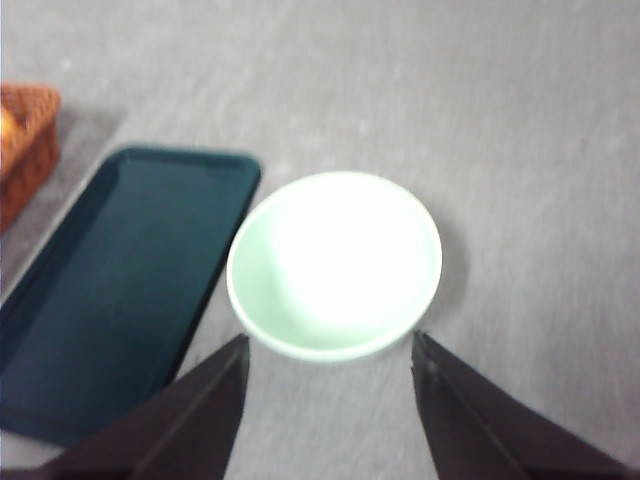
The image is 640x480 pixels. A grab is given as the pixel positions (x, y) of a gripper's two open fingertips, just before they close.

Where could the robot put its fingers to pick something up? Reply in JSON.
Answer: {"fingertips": [[228, 242], [312, 252]]}

